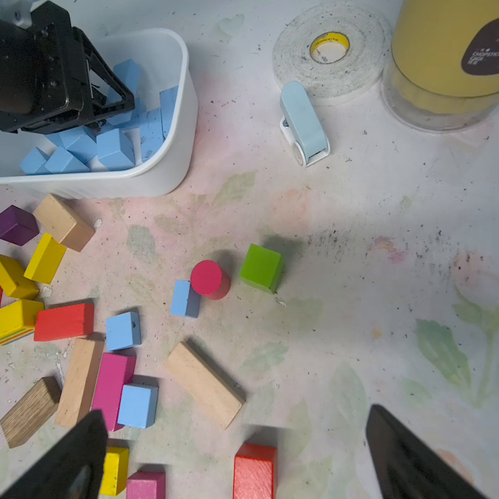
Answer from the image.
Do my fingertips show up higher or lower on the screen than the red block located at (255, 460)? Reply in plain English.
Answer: The fingertips are higher in the photo.
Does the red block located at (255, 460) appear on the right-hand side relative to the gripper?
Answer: Yes.
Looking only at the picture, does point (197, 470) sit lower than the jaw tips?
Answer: Yes.
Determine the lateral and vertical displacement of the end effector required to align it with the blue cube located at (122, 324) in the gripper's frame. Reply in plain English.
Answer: In the gripper frame, pointing the fingers straight at the blue cube located at (122, 324) calls for a shift of 10.7 cm left and 8.8 cm down.
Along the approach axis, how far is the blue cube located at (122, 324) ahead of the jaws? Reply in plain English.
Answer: Projected onto the approach axis, the distance from the fingertips to the blue cube located at (122, 324) comes to 15.4 cm.
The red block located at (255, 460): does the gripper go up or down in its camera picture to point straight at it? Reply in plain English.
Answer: In the camera picture, the jaws need to travel toward the red block located at (255, 460) by going down.
